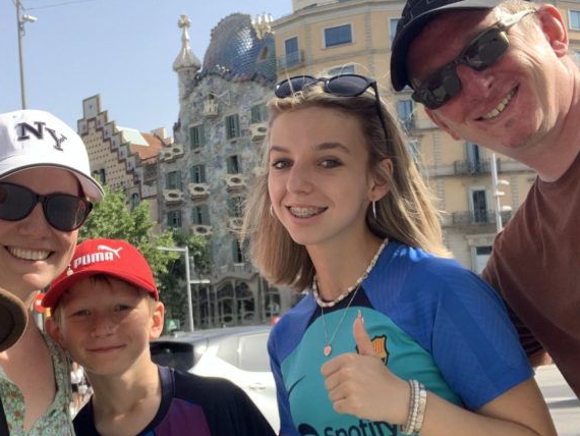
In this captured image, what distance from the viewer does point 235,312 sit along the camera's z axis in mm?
47985

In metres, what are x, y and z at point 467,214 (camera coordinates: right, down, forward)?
(9.76, -0.15, 43.79)

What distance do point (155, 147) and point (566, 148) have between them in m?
56.5

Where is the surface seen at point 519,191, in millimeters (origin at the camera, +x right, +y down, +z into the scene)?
(12542, -1434, 43901)

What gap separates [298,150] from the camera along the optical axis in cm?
235

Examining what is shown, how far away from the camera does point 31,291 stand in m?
2.29

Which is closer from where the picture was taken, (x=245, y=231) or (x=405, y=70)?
(x=405, y=70)

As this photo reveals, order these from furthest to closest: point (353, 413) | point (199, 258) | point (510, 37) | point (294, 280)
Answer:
point (199, 258), point (294, 280), point (510, 37), point (353, 413)

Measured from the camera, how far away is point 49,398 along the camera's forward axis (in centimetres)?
213

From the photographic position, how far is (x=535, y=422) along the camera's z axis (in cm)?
198

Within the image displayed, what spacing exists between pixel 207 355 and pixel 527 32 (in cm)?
670

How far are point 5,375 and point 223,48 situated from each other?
162 feet

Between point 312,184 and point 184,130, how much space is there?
49.7 m

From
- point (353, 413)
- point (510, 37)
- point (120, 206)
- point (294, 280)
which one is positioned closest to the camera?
point (353, 413)

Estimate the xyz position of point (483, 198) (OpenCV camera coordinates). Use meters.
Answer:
(10.70, -1.06, 44.10)

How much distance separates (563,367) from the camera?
2.25 metres

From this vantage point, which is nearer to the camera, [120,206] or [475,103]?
[475,103]

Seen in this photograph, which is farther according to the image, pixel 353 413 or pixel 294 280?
pixel 294 280

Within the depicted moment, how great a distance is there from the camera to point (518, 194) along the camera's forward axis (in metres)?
43.9

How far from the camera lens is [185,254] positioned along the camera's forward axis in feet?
140

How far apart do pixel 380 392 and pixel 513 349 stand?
0.38 m

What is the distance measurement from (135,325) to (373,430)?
2.67 ft

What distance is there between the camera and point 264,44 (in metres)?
48.9
